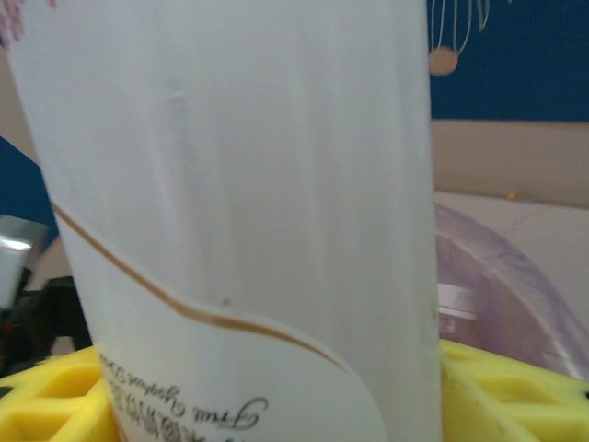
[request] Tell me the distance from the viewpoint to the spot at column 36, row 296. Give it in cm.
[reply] Approx. 24.6 cm.
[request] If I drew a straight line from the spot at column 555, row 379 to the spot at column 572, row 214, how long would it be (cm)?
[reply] Approx. 52.5 cm.
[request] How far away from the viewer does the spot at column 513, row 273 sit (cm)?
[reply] Approx. 17.1 cm.
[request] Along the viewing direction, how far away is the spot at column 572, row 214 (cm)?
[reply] Approx. 47.8 cm.
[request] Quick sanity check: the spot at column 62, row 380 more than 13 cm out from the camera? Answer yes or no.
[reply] No.
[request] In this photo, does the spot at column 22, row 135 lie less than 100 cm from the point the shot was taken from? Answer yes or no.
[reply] Yes.
